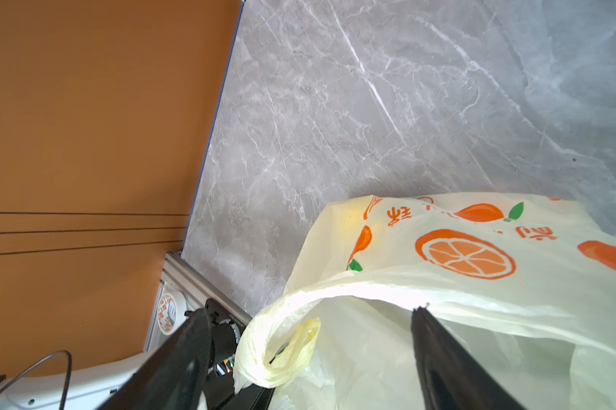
Query: Should the hand be moved left or right to match up with the orange at column 454, row 250?
Result: Right
Query: Guess how far the orange at column 454, row 250 is from the lens. Roughly is fine.
Result: About 18 centimeters
